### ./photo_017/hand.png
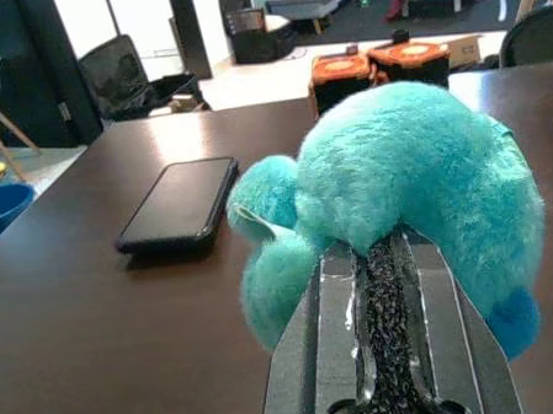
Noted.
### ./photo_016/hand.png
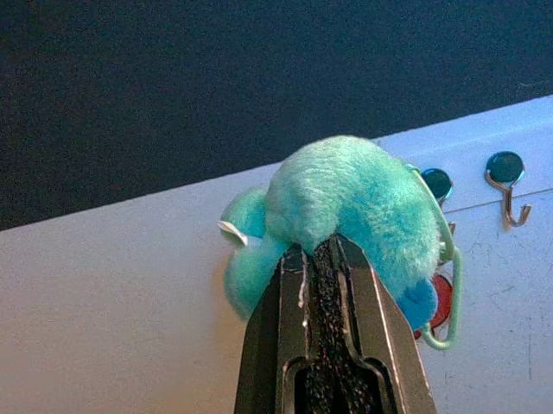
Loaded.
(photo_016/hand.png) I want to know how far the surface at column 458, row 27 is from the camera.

213 mm.

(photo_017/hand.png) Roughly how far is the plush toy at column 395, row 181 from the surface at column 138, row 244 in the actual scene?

330 mm.

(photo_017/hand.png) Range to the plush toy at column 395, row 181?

108 mm.

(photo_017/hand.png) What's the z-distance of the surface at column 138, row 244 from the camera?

408 mm.

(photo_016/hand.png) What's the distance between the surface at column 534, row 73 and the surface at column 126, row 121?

255 mm.

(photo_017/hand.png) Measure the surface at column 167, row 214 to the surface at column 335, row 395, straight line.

383 mm.

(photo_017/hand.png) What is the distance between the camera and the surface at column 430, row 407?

64 mm.

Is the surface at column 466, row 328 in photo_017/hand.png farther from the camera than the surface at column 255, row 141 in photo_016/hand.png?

Nope.

